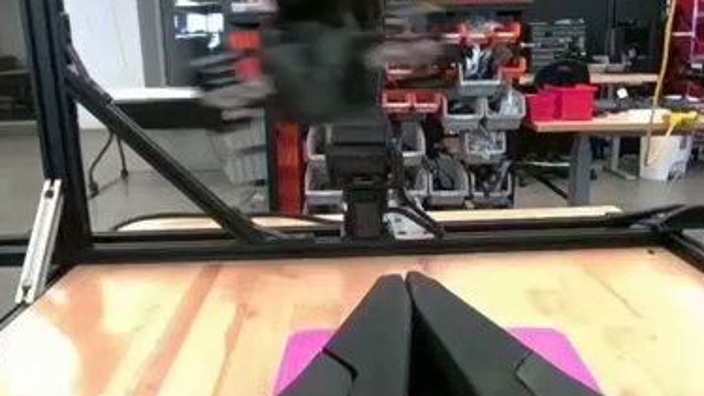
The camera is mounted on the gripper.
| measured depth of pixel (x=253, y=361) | 512 mm |
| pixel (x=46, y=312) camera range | 615 mm |
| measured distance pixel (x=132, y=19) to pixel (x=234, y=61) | 5013 mm |
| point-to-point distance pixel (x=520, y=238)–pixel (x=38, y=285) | 559 mm |
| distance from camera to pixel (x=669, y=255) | 716 mm |
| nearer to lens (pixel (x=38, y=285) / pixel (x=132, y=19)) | Pixel (x=38, y=285) |
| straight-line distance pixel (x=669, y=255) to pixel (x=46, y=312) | 694 mm |
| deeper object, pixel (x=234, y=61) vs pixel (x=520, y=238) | Pixel (x=520, y=238) |
